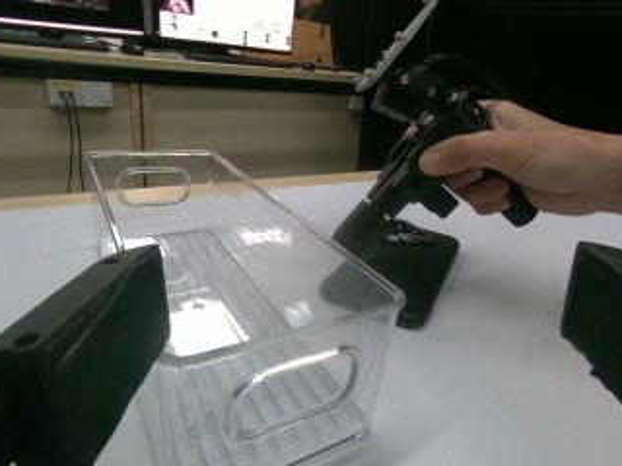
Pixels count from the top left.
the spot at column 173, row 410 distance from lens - 0.136 m
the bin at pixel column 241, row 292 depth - 0.302 m
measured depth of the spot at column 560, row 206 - 0.296 m
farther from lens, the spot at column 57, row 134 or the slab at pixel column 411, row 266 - the spot at column 57, row 134
